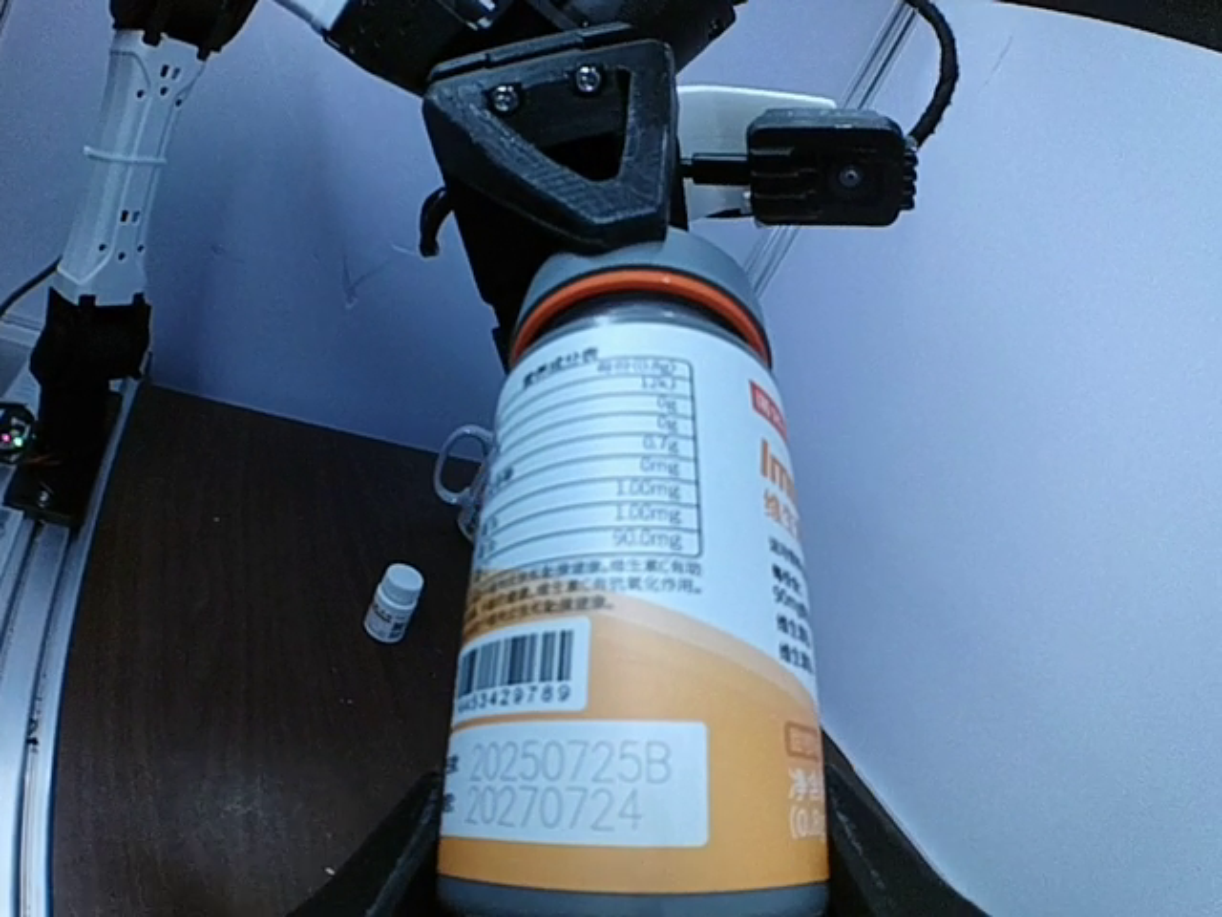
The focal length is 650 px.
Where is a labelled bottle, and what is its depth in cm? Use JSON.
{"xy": [634, 763], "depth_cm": 6.2}
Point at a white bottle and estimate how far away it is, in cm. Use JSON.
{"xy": [396, 597], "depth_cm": 45.2}
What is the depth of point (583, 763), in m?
0.063
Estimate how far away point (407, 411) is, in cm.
79.8
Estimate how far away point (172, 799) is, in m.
0.261
